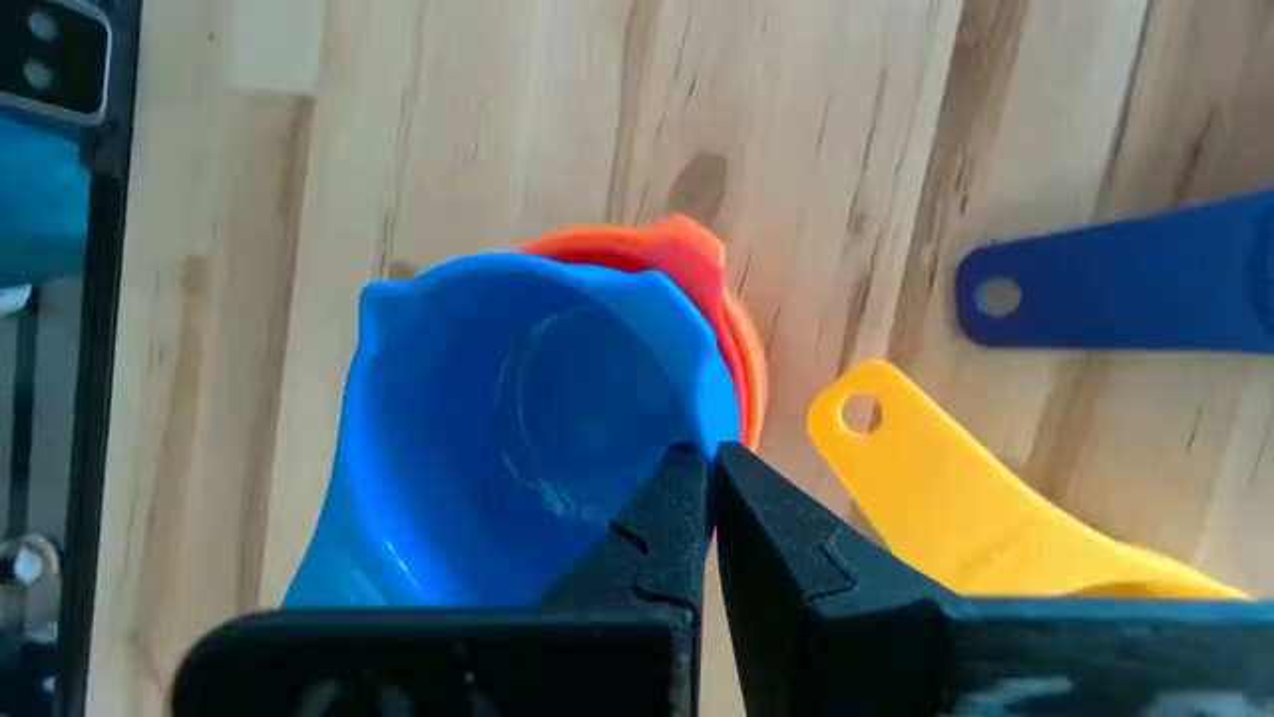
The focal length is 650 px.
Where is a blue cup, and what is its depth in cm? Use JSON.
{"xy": [538, 371], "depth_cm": 13.6}
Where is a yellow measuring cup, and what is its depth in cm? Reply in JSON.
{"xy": [962, 518], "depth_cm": 15.2}
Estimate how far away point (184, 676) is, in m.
0.035
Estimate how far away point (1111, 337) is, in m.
0.161
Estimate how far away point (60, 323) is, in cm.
29.2
